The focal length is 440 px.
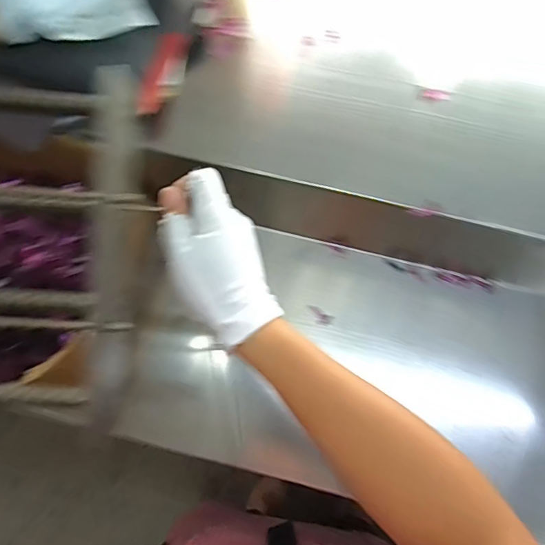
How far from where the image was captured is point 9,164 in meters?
0.565

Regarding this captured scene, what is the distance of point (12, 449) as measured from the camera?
122.3 centimetres

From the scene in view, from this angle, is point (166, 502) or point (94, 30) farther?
point (166, 502)

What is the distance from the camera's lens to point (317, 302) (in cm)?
58.7

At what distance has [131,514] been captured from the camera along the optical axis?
118.6 centimetres

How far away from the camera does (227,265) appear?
307mm

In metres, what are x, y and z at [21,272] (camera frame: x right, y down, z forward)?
(-0.302, -0.001, 0.546)

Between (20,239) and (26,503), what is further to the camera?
(26,503)

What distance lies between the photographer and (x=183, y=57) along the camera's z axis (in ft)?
1.726

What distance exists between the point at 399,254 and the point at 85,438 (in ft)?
3.350

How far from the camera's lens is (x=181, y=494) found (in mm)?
1190

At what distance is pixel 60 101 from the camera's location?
1.097 ft

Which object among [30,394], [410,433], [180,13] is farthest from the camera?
[180,13]

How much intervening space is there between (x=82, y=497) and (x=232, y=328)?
3.778ft

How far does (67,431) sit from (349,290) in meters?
0.989

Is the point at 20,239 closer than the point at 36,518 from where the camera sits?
Yes

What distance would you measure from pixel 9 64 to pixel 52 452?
1071 millimetres

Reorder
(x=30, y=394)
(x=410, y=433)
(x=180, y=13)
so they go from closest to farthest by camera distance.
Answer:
(x=410, y=433) → (x=30, y=394) → (x=180, y=13)

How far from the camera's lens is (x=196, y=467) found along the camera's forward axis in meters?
1.204

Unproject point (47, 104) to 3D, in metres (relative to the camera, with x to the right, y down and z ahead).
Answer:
(-0.166, -0.125, 0.332)

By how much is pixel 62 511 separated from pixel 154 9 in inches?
48.32

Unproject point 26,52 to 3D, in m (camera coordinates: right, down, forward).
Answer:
(-0.254, -0.228, 0.463)

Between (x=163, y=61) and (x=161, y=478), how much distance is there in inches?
41.66
